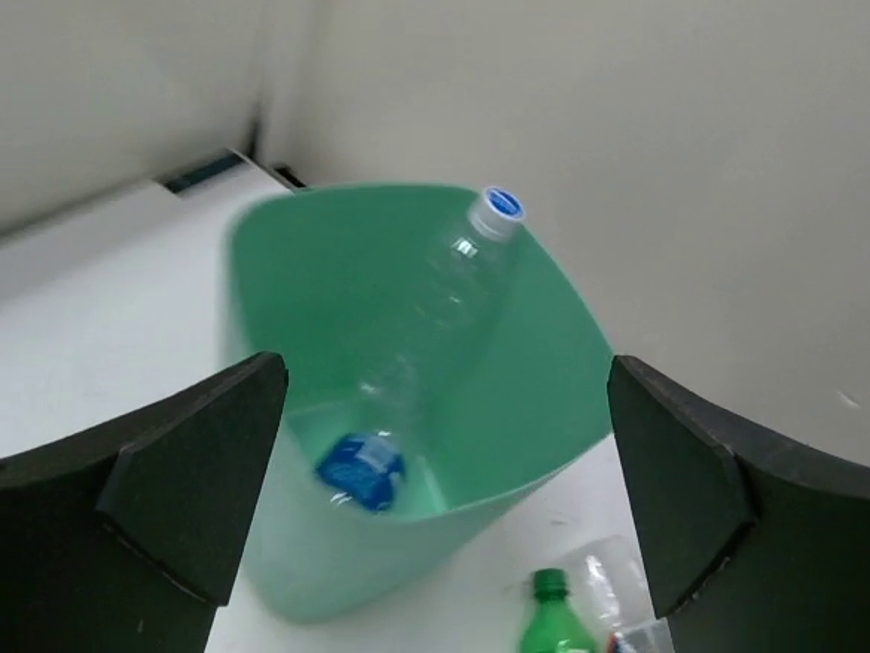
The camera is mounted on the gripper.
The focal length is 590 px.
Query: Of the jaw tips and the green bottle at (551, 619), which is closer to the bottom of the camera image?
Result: the green bottle at (551, 619)
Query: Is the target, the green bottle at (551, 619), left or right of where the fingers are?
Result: right
